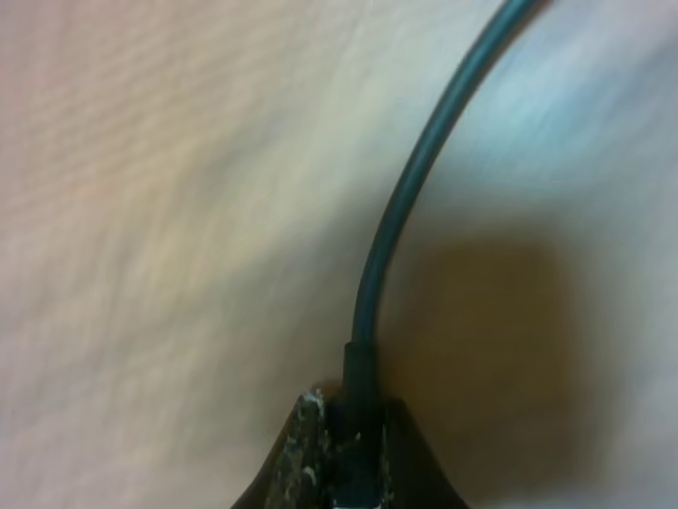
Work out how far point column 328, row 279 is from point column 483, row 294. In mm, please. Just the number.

34

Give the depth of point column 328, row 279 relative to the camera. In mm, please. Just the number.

104

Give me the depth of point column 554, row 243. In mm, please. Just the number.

90

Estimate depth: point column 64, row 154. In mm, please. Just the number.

124

